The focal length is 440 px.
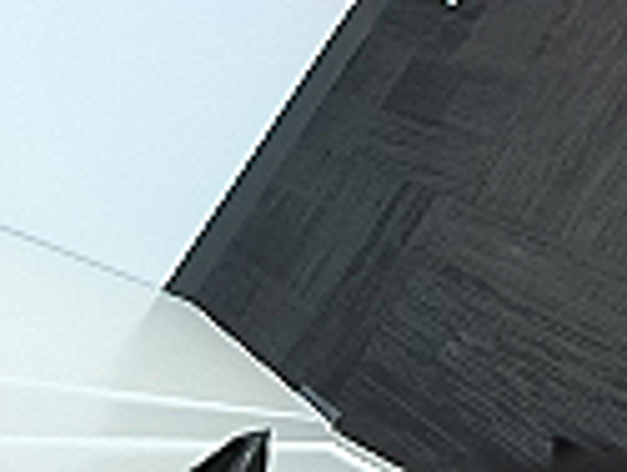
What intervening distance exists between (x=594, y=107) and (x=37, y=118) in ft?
3.641

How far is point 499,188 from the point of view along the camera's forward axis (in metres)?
0.913

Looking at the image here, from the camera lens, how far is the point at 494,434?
2.434ft

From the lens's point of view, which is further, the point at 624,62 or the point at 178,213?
the point at 178,213

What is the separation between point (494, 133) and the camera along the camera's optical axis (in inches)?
38.25

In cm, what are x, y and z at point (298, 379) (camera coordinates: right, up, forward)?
(-3.2, -32.2, 98.5)

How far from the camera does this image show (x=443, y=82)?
1103mm

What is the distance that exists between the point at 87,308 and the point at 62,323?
0.113 m

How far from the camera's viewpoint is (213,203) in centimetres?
119.5

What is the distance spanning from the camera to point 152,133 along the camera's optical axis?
3.367 ft

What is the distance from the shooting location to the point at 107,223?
3.363ft

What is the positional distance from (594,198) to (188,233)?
3.092 feet

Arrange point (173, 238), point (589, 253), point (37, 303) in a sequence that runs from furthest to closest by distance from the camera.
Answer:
point (173, 238), point (589, 253), point (37, 303)

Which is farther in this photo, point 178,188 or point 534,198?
point 178,188

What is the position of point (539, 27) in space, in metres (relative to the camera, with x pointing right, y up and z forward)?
(0.541, 0.499, 1.018)

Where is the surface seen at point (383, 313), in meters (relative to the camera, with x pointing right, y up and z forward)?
(0.153, -0.168, 0.940)

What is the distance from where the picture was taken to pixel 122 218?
1.046 m

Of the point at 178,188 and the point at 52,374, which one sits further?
the point at 178,188

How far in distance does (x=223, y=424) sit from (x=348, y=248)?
54.3cm

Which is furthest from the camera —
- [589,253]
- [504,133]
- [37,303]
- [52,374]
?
[504,133]

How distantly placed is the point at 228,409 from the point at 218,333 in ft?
1.359

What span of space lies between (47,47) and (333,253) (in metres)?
0.709

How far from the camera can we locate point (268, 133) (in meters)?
1.236
